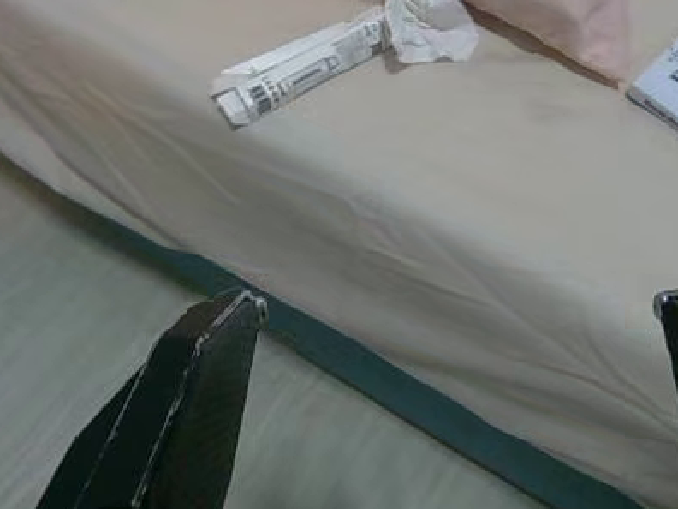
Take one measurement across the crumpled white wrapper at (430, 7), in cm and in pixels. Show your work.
True size ≈ 5.6 cm
Opposite edges: (386, 7), (464, 7)
Size in pixels = 464 - 386 = 78 px
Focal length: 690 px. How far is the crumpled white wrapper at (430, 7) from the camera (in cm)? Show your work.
Distance = focal length · true size / size in pixels = 690 · 5.6 / 78 = 49.5 cm
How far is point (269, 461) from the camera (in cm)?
75.7
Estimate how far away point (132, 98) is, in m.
0.490
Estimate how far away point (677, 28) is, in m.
0.512
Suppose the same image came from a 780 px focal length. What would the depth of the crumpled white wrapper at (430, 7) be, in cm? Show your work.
Distance = focal length · true size / size in pixels = 780 · 5.6 / 78 = 56.0 cm
